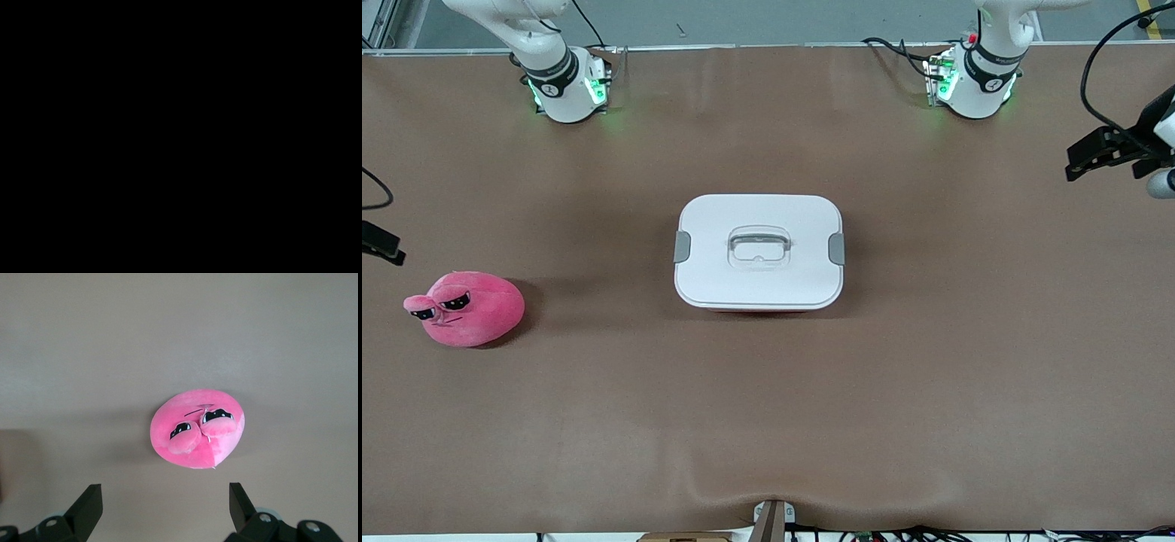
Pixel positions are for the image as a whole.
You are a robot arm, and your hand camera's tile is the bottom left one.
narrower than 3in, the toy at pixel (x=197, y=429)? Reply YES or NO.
NO

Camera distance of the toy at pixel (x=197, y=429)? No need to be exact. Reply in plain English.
It's about 13in away.

